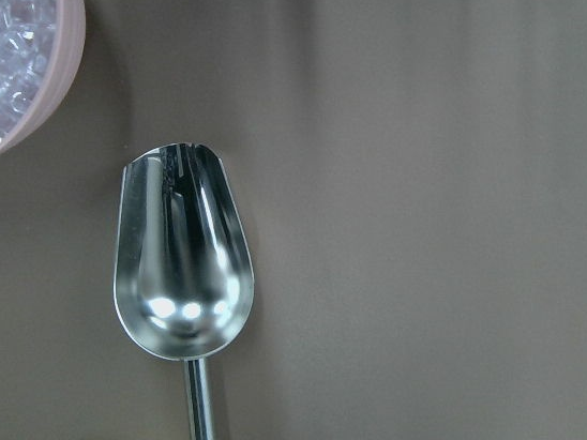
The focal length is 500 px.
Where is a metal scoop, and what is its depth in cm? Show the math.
Location: (183, 282)
Edge pixels: (113, 285), (252, 296)
Size in the image = sqrt((252 - 113)^2 + (296 - 285)^2) = 139 px
Actual size: about 9.6 cm
Distance from the camera = focal length * actual size / size in the image = 500 * 9.6 / 139 = 34.5 cm
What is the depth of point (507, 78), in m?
0.353
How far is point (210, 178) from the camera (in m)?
0.349
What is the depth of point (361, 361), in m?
0.385
